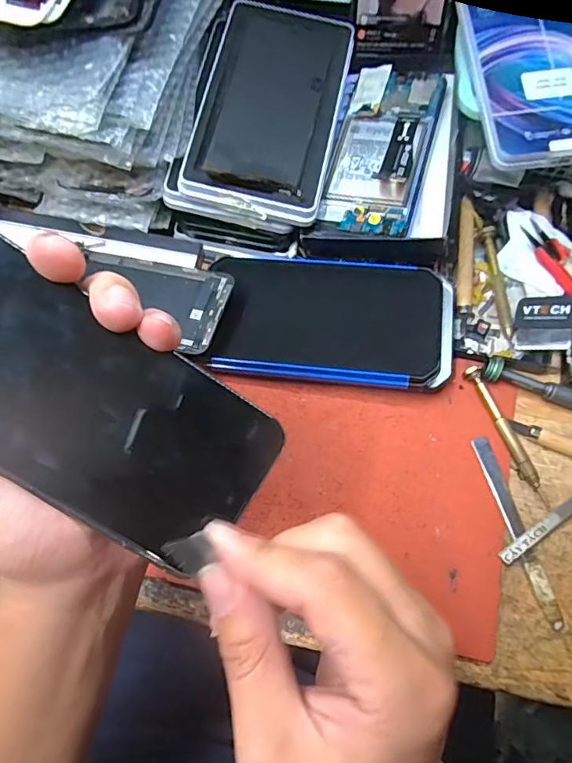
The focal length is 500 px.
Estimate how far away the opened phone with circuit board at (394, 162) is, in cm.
38.0
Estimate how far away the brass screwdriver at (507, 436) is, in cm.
34.9
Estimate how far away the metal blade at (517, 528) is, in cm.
33.3
